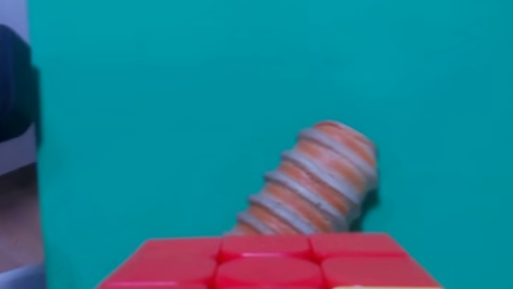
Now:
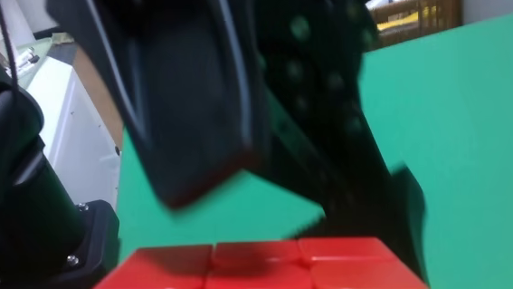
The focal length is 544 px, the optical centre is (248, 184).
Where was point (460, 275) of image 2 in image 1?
[421, 83]
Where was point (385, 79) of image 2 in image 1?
out of view
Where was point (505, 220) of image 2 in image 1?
[477, 8]
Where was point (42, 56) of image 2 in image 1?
out of view
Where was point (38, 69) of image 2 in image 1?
out of view
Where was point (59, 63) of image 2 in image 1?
out of view
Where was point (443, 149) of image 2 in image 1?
out of view
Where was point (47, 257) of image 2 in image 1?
out of view
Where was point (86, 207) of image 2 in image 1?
out of view
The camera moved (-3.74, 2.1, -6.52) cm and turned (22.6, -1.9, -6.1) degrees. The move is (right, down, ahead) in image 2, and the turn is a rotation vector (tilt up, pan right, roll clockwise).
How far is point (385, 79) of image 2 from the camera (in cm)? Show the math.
Same point in image 1: out of view, so can't triangulate
Depth by eye ≈ 65.7 cm
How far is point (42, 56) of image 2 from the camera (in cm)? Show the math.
Same point in image 1: out of view, so can't triangulate
Depth by eye ≈ 182.3 cm
